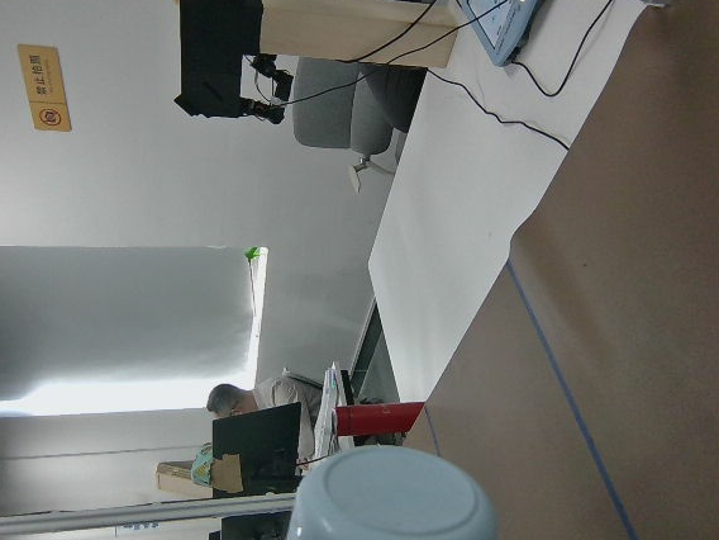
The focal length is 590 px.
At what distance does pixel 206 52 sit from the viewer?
1.12 meters

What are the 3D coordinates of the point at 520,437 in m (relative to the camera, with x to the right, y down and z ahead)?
(0.209, 0.218, 0.768)

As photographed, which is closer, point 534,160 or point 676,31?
point 676,31

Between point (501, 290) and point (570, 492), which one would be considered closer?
point (570, 492)

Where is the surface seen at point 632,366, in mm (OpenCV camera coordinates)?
(263, 93, 572)

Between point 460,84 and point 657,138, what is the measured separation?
2.276 ft

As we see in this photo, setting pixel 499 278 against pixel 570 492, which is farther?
pixel 499 278

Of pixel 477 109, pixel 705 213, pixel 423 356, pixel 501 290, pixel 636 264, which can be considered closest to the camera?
pixel 705 213

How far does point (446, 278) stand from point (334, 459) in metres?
1.04

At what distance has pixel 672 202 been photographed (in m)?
0.52

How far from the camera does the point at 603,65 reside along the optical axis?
76.6 centimetres

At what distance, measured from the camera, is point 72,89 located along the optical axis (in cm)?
246.7

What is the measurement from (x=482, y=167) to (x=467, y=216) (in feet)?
0.35

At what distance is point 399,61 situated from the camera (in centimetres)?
121.2

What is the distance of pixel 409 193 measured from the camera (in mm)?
1463

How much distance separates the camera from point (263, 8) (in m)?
1.10

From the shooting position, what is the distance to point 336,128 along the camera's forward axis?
242.0 cm

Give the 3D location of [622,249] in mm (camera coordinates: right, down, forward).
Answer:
(259, -21, 584)

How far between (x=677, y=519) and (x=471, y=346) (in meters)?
0.41

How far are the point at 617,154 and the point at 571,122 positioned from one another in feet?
0.87

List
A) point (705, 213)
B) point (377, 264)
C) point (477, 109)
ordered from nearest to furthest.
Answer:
point (705, 213) → point (477, 109) → point (377, 264)

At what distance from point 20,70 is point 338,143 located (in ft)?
4.41

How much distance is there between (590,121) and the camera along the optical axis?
2.052 feet
